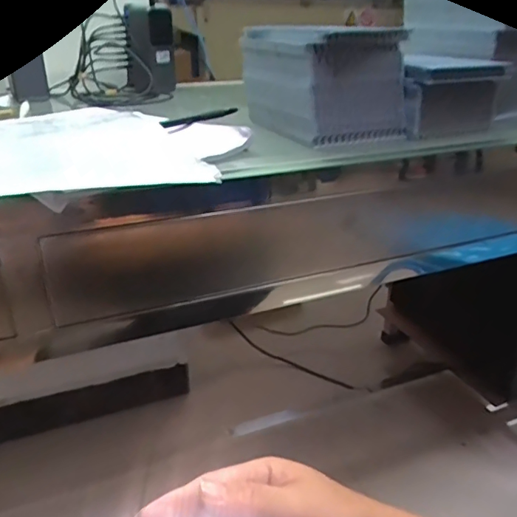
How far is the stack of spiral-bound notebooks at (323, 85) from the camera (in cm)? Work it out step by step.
Edges: (244, 85), (403, 85)
Real size ≈ 18.2 cm
Size in pixels = 403 − 244 = 159 px
Focal length ≈ 510 px
Distance from the camera = focal length × real size / size in pixels = 510 × 18.2 / 159 = 58.4 cm
